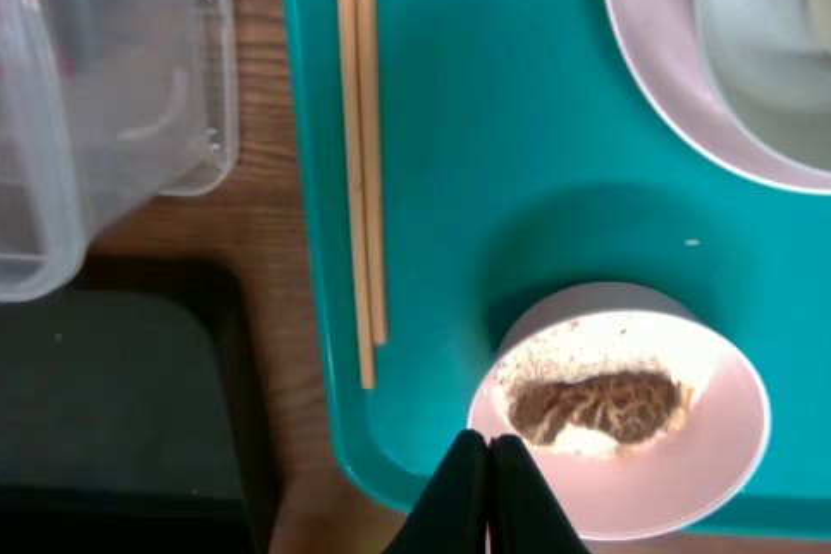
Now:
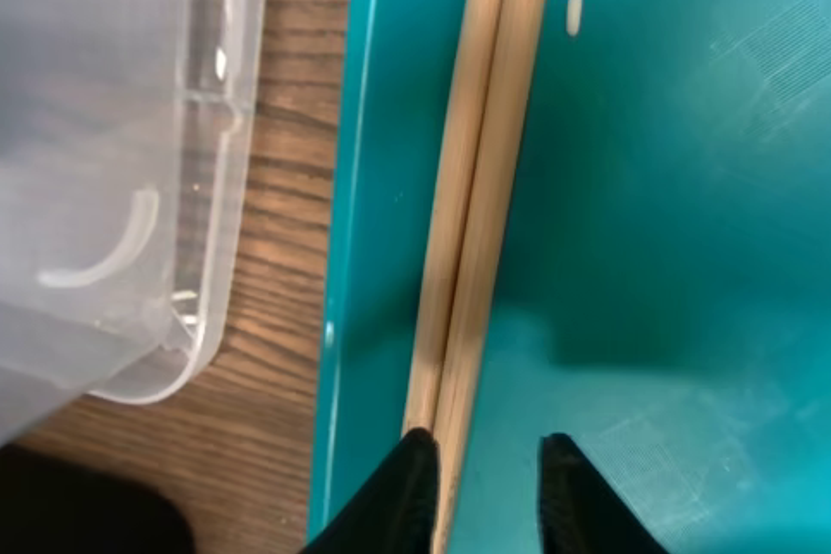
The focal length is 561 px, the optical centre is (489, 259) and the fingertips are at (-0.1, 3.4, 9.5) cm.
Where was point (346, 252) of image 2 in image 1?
[302, 81]
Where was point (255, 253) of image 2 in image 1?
[247, 100]
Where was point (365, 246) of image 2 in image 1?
[311, 78]
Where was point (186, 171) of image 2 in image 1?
[202, 57]
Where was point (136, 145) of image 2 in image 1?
[170, 45]
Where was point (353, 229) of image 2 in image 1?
[303, 71]
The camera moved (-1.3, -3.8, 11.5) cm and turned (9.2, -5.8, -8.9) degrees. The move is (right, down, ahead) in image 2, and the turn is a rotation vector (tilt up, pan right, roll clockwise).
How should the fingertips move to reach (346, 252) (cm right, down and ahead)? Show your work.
In image 1: (302, 81)
Lens distortion: small
With the camera's turn undone = (302, 81) rotated by (-9.2, 5.8, 8.9) degrees = (390, 159)
Disparity in y = 159 - 252 = -93 px
Pixels from centre = 159 - 259 = -100 px
Depth = (focal length * move down - pixels from centre * move ahead) / disparity = (561 * (-3.8) - (-100) * 11.5) / (-93) = (-2131.8 - (-1150)) / (-93) = -981.8 / (-93) = 10.6 cm
Right of the camera = (x - centre x) * depth / focal length = (346 - 489) * 10.6 / 561 = -2.7 cm
Down from the camera = (y - centre y) * depth / focal length = (252 - 259) * 10.6 / 561 = -0.1 cm
From the fingertips = (right, down, depth) - fingertips = (-2.7, -0.1, 10.6) - (-0.1, 3.4, 9.5) = (-2.6, -3.5, 1.1) cm
Is that point where the fingertips would close? no
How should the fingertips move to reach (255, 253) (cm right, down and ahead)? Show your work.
In image 1: (247, 100)
Lens distortion: small
With the camera's turn undone = (247, 100) rotated by (-9.2, 5.8, 8.9) degrees = (337, 169)
Disparity in y = 169 - 253 = -84 px
Pixels from centre = 169 - 259 = -90 px
Depth = (focal length * move down - pixels from centre * move ahead) / disparity = (561 * (-3.8) - (-90) * 11.5) / (-84) = (-2131.8 - (-1035)) / (-84) = -1096.8 / (-84) = 13.1 cm
Right of the camera = (x - centre x) * depth / focal length = (255 - 489) * 13.1 / 561 = -5.5 cm
Down from the camera = (y - centre y) * depth / focal length = (253 - 259) * 13.1 / 561 = -0.1 cm
From the fingertips = (right, down, depth) - fingertips = (-5.5, -0.1, 13.1) - (-0.1, 3.4, 9.5) = (-5.4, -3.5, 3.6) cm
Is that point where the fingertips would close? no
